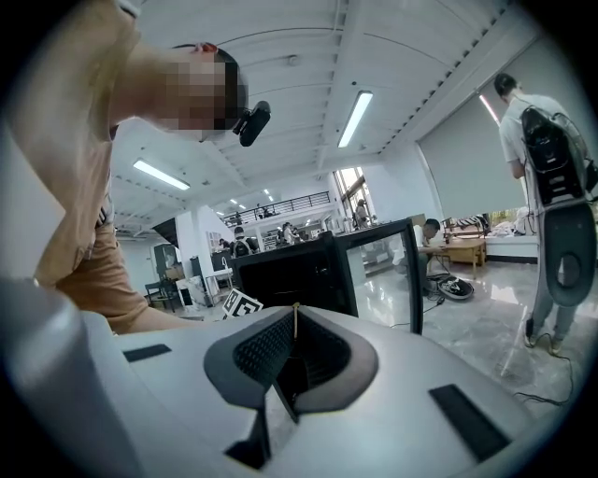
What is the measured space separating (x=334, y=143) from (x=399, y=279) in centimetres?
308.6

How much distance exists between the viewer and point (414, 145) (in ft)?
7.292

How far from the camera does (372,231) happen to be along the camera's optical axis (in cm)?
38.8

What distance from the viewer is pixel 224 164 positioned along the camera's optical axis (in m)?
2.255

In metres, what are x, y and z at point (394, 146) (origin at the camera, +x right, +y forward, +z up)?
(2.380, 2.737, 2.236)

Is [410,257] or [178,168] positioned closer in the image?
[410,257]

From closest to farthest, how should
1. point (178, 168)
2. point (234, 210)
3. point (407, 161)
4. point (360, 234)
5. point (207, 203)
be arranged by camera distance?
1. point (360, 234)
2. point (178, 168)
3. point (407, 161)
4. point (207, 203)
5. point (234, 210)

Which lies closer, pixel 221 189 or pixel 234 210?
pixel 221 189

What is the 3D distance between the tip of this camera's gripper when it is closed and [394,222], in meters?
0.484

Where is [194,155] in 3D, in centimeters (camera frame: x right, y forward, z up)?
(-179.2, 190.8, 139.6)

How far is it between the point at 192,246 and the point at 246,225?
5.817 feet

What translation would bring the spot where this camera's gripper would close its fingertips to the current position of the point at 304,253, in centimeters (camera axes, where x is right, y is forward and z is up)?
(2.4, 32.9, -0.1)

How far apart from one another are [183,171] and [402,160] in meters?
4.792

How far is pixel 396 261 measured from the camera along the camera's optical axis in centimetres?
46.4

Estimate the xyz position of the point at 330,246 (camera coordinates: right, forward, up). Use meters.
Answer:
(0.081, 0.357, -0.028)

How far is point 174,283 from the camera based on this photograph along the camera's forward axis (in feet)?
10.176

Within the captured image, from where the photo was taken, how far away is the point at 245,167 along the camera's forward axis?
2.790m

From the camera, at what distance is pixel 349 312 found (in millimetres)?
337

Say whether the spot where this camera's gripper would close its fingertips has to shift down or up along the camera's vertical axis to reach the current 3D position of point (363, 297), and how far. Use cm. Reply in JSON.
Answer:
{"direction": "down", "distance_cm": 13.3}

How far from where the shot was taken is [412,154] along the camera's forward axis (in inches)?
93.02

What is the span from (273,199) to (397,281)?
4.271m

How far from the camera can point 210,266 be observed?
3.360 metres

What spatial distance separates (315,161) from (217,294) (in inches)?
165.63

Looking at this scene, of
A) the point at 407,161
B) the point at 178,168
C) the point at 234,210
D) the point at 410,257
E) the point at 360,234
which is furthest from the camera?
the point at 234,210

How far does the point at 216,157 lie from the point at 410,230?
2668 mm

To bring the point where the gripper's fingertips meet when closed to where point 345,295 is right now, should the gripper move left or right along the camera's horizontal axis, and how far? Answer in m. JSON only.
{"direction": "right", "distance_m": 0.129}

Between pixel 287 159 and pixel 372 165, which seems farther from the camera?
pixel 372 165
